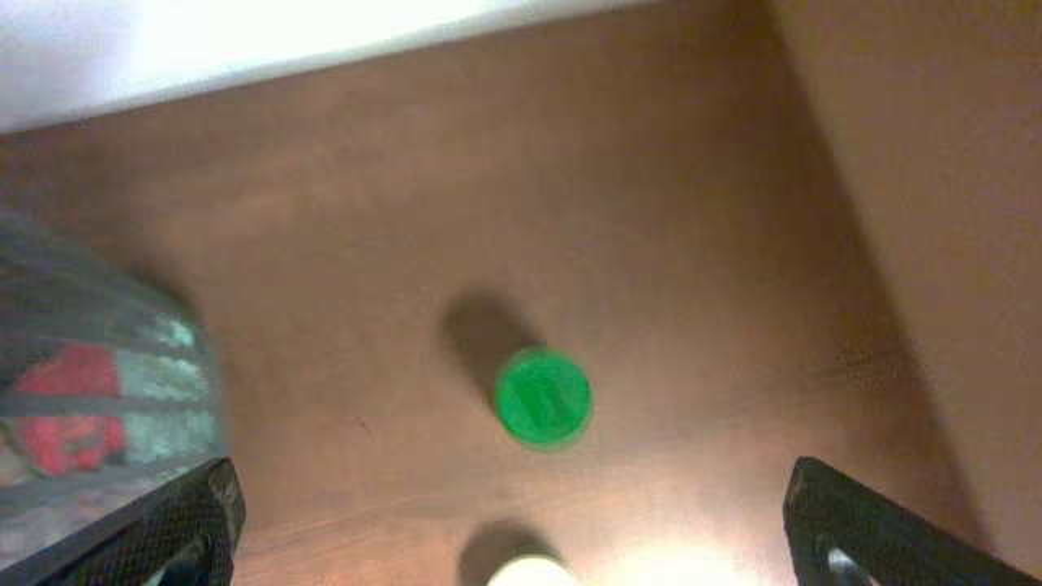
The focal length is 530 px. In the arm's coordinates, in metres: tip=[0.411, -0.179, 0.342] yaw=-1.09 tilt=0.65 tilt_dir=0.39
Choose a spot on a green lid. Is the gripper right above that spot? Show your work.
Green lid: at (544, 384)
Going straight down, the gripper lands at: (486, 426)
Offset right in the image: about 0.038 m
Offset up in the image: about 0.031 m
Image right, in the arm's axes = (cos(yaw), sin(yaw)) = (cos(-1.09), sin(-1.09)) = (0.462, -0.887)
Image up, in the arm's axes = (-sin(yaw), cos(yaw)) = (0.887, 0.462)
Move = offset right * image right + offset up * image up = 0.038 * (0.462, -0.887) + 0.031 * (0.887, 0.462) = (0.045, -0.019) m
Target = tip + move = (0.411, -0.179) + (0.045, -0.019) = (0.456, -0.198) m
Length of the move = sqrt(0.045^2 + (-0.019)^2) = 0.049 m
Lined up (within 0.02 m)? 0.049 >= 0.02, so no
